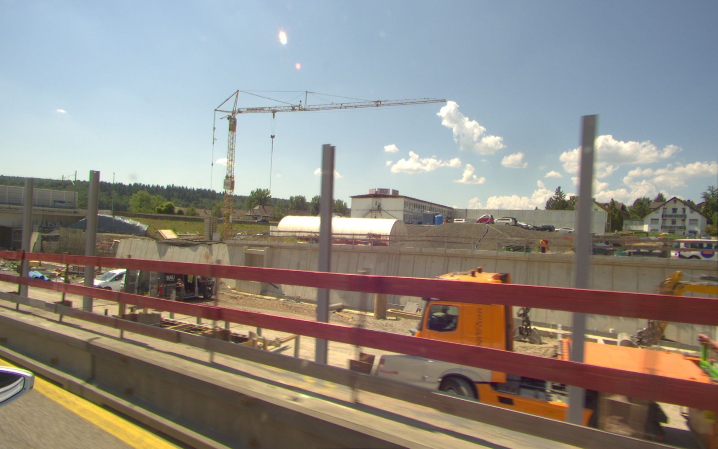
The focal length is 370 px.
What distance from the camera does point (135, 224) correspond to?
78.6 meters

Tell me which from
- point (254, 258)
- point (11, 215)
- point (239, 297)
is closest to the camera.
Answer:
point (239, 297)

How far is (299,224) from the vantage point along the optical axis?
246 ft

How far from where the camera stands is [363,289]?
3172 cm

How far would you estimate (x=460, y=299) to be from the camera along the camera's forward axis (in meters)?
10.1

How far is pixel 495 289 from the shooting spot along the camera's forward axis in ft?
31.8

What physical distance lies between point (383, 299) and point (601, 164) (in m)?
23.0

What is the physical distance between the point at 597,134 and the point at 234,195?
2456 inches

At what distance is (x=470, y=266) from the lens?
92.1 feet

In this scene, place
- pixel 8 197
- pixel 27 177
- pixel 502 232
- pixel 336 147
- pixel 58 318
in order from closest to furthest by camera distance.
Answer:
pixel 58 318
pixel 336 147
pixel 27 177
pixel 502 232
pixel 8 197

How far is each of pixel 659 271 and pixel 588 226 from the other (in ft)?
72.9

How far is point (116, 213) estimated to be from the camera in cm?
7855

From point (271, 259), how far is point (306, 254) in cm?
417

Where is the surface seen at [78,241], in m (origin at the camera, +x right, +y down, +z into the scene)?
(-44.20, 1.56, 57.76)

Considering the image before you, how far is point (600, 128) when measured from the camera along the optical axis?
5867 millimetres

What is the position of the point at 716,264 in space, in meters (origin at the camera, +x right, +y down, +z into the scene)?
(20.36, 1.84, 20.95)

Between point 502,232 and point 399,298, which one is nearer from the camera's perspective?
point 399,298

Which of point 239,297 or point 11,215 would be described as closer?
point 239,297

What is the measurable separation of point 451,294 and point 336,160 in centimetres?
483

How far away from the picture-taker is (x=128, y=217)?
3116 inches

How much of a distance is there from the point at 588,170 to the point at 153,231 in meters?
88.1

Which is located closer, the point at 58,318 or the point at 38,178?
the point at 58,318

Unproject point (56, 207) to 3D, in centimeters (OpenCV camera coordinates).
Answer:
(-6059, -461, 7345)
